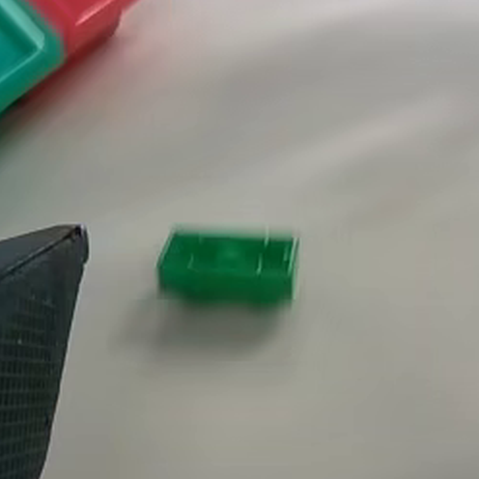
the green block located at (203, 265) actual length (centimeters): 3
the green block located at (203, 265) range from camera (centimeters): 18
